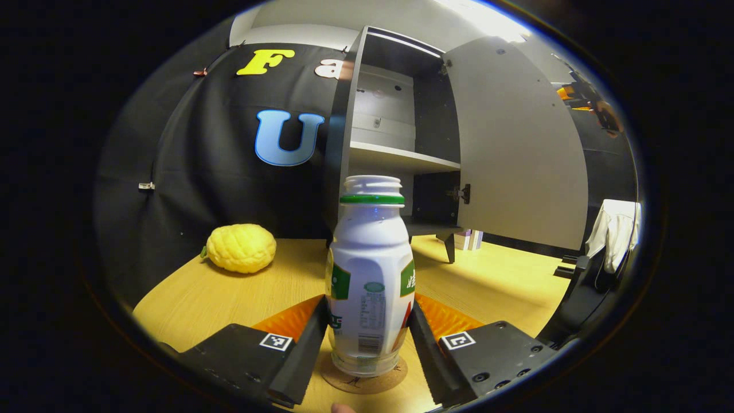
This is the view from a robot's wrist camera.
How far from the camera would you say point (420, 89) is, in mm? About 644 mm.
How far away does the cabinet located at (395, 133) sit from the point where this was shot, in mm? About 676 mm.
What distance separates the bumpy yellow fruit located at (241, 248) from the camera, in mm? About 313 mm.
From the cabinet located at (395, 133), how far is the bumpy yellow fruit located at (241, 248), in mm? About 686 mm.
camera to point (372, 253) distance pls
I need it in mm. About 88 mm.
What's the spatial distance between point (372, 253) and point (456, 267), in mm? About 496 mm.
